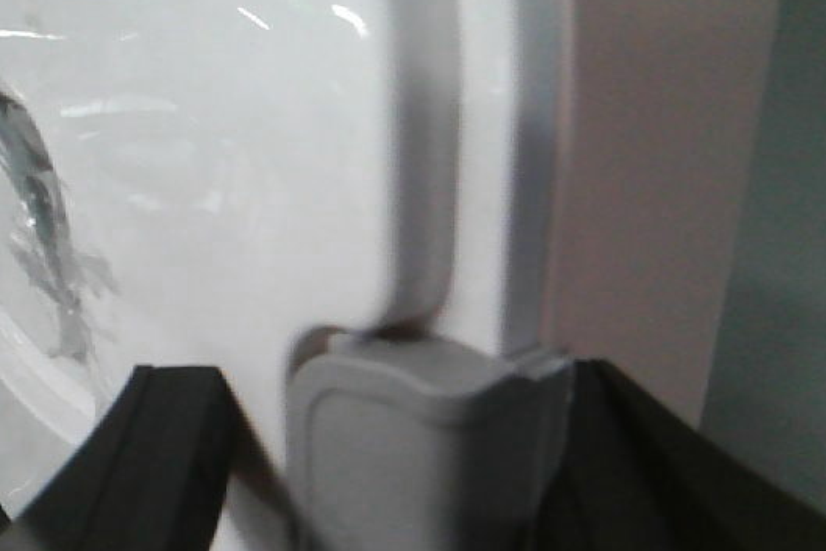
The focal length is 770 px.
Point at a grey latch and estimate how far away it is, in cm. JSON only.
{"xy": [427, 444], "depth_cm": 8.5}
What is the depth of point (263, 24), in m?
0.095
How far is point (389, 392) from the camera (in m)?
0.089
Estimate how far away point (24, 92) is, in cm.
13.8
